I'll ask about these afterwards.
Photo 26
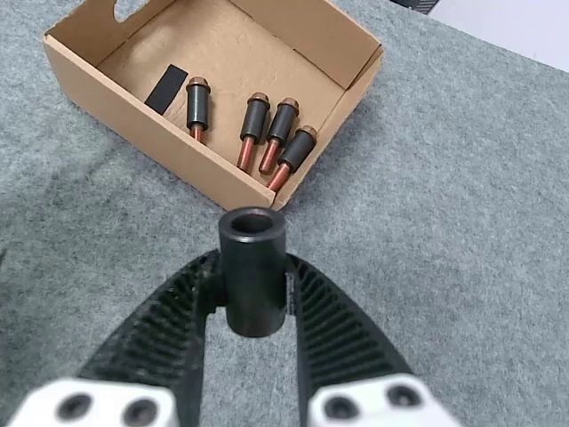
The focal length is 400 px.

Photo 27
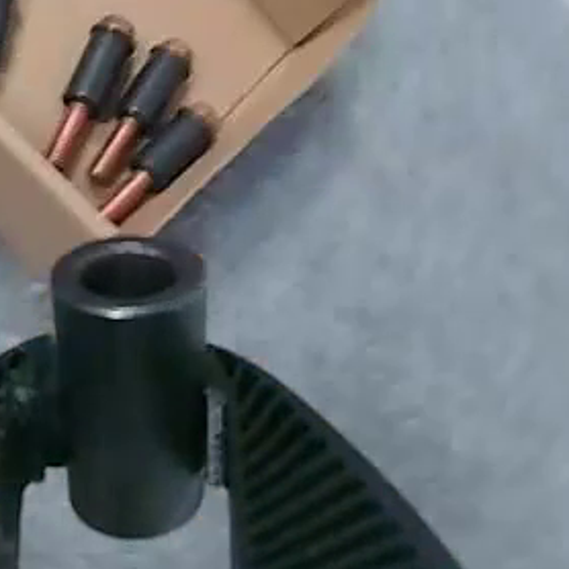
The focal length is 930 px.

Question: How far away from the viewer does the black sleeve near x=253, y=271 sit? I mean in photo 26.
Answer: The black sleeve near x=253, y=271 lies at roughly 0.120 m from the camera.

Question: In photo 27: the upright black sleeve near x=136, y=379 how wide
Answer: From the image, the width of the upright black sleeve near x=136, y=379 is estimated at 0.022 m.

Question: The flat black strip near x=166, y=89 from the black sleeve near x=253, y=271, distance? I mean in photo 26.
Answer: In the real scene, the flat black strip near x=166, y=89 and the black sleeve near x=253, y=271 are separated by 0.269 m, point to point.

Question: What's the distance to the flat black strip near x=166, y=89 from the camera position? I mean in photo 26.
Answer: From the lens, the flat black strip near x=166, y=89 is about 0.344 m away.

